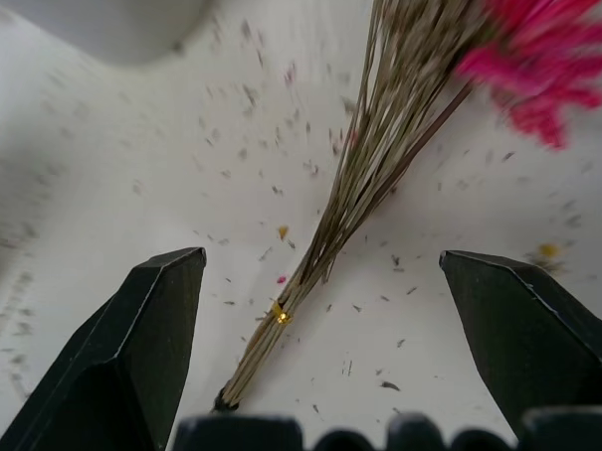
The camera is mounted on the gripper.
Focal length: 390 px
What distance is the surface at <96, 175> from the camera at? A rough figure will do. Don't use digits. eighteen centimetres
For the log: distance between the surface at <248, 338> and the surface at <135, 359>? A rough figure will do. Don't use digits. ten centimetres
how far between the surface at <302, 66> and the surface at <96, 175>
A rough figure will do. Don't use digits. eleven centimetres
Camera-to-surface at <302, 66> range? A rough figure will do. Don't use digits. sixteen centimetres
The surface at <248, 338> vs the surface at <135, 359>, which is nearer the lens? the surface at <135, 359>
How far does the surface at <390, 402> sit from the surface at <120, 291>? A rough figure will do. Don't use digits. twelve centimetres
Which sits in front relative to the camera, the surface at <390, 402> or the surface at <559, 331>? the surface at <559, 331>
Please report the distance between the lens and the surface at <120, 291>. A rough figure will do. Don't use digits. seven centimetres
